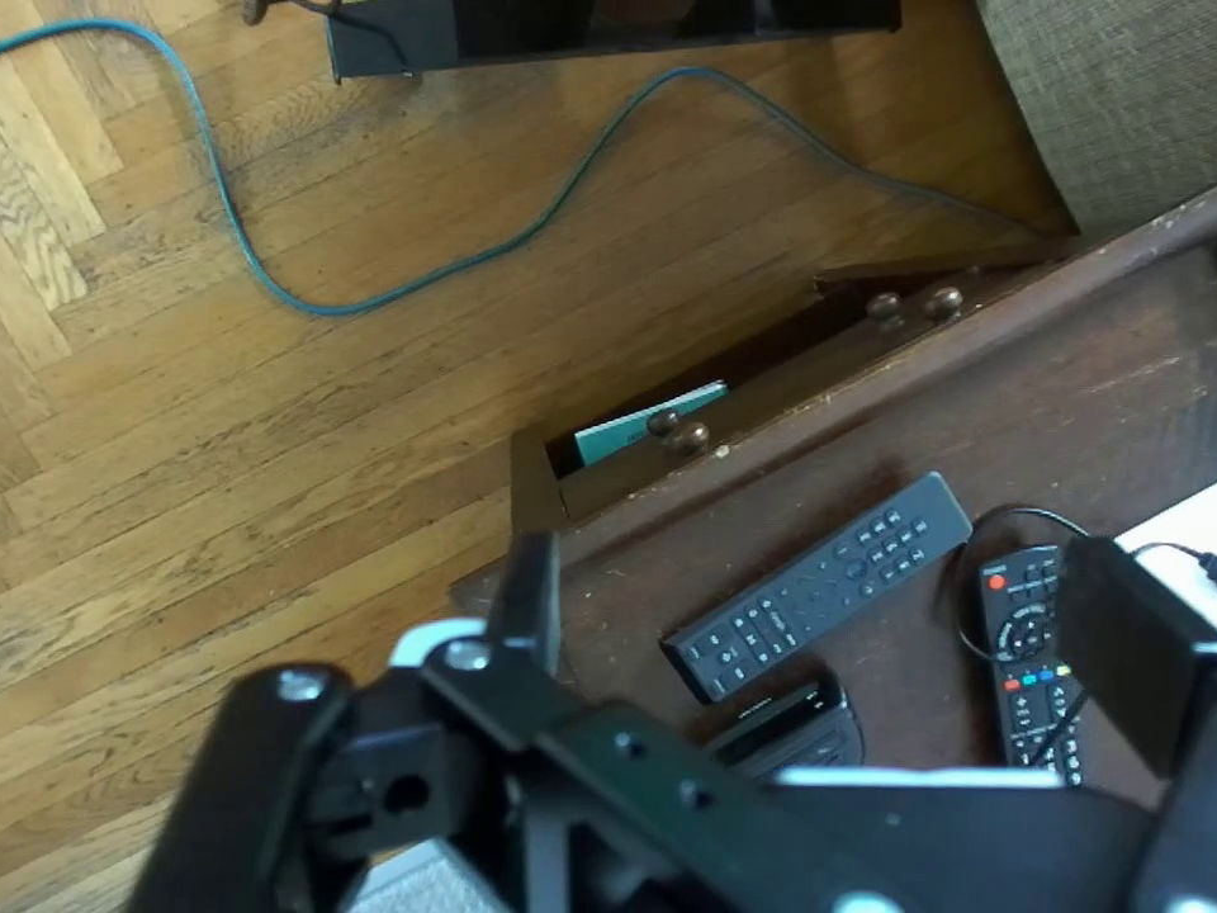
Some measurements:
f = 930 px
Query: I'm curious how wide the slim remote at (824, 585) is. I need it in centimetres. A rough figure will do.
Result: approximately 4 centimetres
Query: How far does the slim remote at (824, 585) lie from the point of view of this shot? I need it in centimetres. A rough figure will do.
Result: approximately 51 centimetres
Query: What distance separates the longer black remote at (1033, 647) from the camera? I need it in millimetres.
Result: approximately 532 millimetres
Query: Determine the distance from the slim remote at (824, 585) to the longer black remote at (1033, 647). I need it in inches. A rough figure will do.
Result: approximately 5 inches
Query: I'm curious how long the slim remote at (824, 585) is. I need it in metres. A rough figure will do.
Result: approximately 0.18 metres
